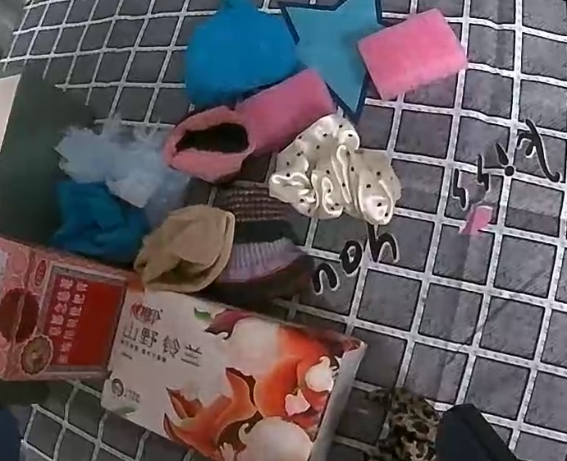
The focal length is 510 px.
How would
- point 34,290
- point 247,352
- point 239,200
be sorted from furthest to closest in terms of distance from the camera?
1. point 239,200
2. point 247,352
3. point 34,290

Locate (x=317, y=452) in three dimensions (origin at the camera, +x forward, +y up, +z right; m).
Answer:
(0.275, -0.128, 0.022)

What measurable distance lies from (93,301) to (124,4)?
33.5 centimetres

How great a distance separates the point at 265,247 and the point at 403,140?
0.402 feet

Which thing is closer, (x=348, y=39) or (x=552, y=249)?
(x=552, y=249)

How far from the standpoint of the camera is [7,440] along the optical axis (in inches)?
3.53

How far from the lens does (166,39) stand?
440 millimetres

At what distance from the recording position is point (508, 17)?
0.330 m

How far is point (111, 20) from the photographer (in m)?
0.473

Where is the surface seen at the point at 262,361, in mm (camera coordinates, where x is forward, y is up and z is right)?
(277, -73, -11)

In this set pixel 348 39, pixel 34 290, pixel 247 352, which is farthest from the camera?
pixel 348 39

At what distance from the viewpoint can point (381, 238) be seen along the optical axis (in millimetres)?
334

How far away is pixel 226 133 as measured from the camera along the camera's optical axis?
1.122 ft

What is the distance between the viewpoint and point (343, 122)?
0.324 m

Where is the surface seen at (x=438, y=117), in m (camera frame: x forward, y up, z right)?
(0.337, 0.079, 0.109)

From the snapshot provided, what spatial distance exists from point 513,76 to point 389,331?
0.199 metres

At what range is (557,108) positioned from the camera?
30.7cm

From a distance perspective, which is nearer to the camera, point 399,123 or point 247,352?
point 247,352

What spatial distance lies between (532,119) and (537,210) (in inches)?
2.52

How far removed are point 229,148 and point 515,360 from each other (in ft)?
0.762

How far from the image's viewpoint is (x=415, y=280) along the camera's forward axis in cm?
32.1

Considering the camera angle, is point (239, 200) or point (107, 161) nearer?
point (239, 200)
